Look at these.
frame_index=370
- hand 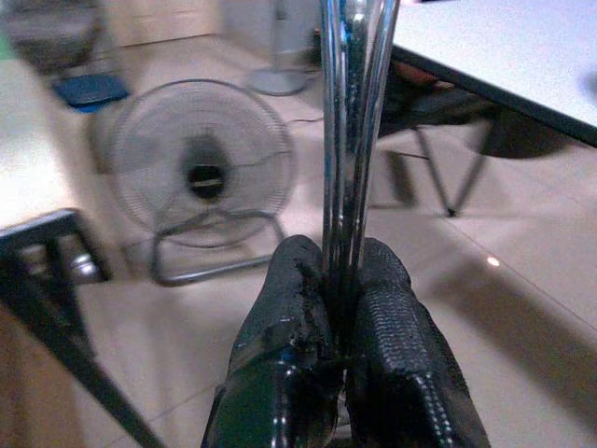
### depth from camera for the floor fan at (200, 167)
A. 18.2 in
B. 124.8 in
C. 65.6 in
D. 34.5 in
D. 34.5 in

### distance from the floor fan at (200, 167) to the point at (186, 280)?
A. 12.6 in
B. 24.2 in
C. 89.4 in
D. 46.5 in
A. 12.6 in

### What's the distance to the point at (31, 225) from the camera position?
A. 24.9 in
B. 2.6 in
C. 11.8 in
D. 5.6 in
C. 11.8 in

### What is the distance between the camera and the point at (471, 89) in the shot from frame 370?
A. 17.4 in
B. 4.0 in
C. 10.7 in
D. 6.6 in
A. 17.4 in

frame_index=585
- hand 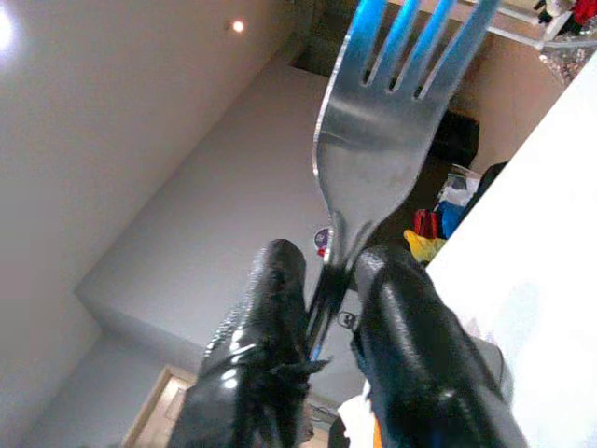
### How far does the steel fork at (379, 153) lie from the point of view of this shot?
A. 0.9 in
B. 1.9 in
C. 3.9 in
C. 3.9 in

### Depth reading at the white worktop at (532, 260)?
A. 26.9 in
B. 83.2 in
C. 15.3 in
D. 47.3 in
C. 15.3 in

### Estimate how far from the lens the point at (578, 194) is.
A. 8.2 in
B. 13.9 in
B. 13.9 in

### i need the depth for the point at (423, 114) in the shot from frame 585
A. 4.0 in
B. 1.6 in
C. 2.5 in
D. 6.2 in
A. 4.0 in

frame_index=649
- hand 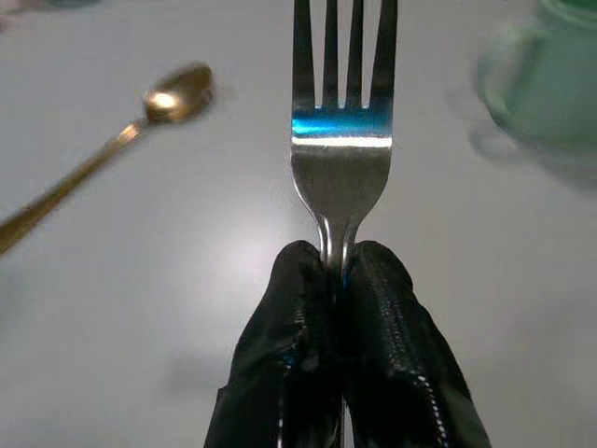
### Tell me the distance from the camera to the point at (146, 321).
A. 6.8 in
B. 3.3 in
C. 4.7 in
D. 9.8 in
A. 6.8 in

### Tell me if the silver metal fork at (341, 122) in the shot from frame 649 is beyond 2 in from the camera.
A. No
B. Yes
B. Yes

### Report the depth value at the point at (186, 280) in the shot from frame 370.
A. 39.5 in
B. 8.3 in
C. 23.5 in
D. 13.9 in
A. 39.5 in

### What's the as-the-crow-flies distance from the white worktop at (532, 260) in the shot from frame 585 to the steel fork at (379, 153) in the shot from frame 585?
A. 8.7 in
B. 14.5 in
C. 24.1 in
B. 14.5 in

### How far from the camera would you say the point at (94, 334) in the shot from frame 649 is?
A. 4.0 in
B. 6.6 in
B. 6.6 in

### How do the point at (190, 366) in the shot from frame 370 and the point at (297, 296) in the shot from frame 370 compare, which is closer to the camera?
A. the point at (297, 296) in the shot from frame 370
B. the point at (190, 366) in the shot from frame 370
A. the point at (297, 296) in the shot from frame 370

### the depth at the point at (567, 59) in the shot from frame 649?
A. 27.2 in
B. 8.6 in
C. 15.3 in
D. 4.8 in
B. 8.6 in

